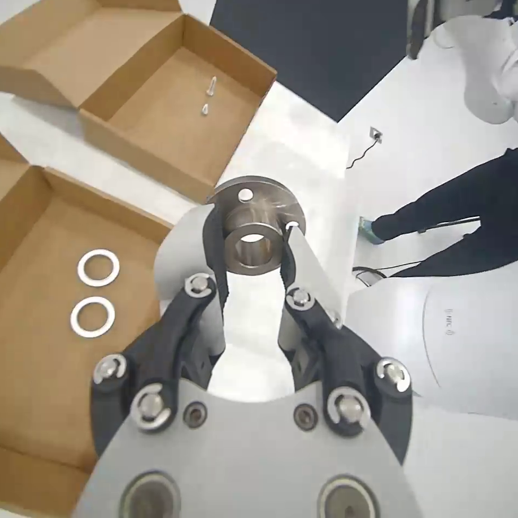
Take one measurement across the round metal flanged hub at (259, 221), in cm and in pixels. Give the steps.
Actual size ≈ 4.8 cm
Endpoints: (246, 176), (274, 269)
Size in the image = √((274 - 246)² + (269 - 176)²) = 97 px
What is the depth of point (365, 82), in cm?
107.1
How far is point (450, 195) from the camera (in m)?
1.046
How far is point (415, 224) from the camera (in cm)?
125.5
